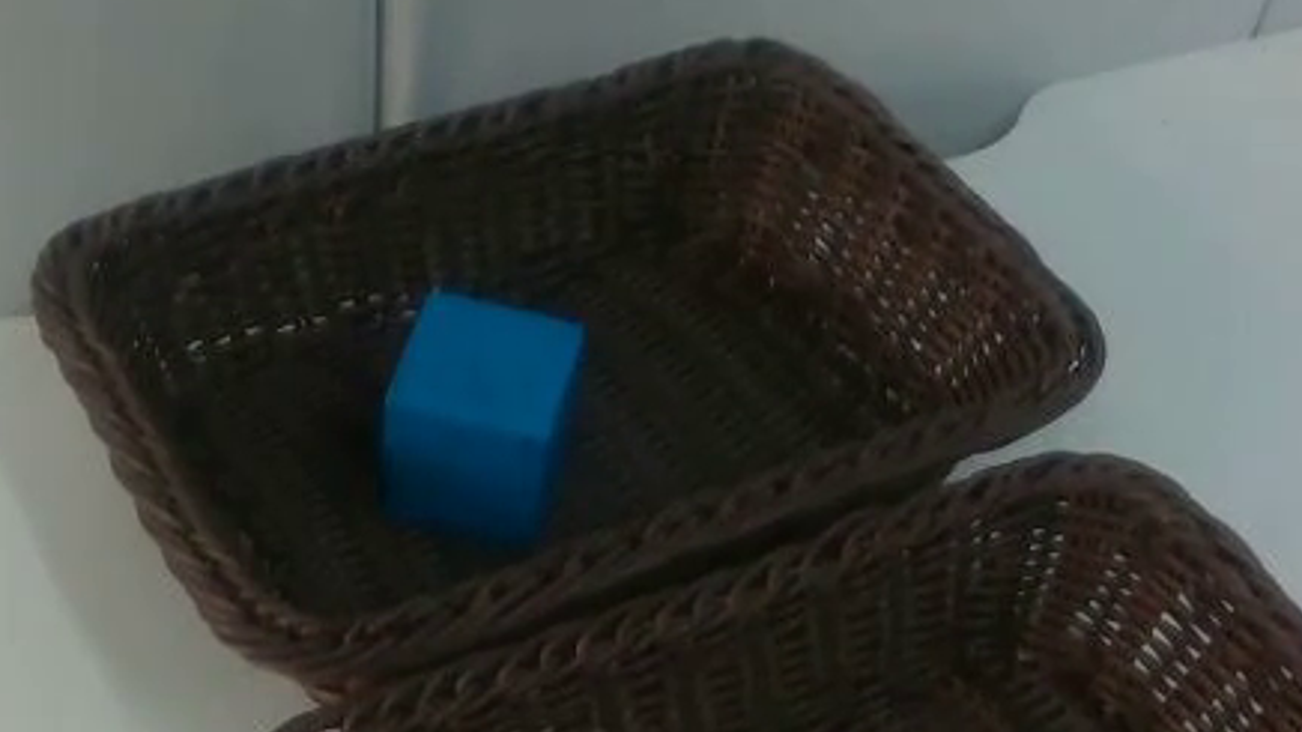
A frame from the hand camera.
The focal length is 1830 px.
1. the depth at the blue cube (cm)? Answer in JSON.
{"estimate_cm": 53.0}
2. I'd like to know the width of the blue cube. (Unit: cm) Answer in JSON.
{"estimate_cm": 5.3}
